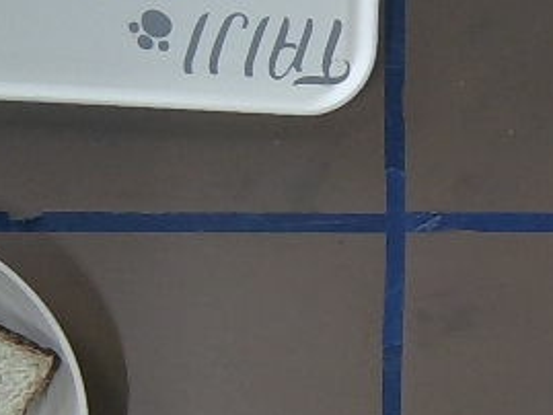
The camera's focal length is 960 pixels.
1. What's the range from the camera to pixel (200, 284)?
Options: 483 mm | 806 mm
483 mm
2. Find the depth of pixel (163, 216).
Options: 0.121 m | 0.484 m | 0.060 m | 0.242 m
0.484 m
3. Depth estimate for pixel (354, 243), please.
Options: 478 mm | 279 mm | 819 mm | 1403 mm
478 mm
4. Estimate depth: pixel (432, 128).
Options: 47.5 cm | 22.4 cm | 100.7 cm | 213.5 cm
47.5 cm
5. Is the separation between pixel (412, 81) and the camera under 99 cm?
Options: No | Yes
Yes
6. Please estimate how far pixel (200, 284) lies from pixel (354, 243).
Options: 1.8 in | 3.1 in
3.1 in
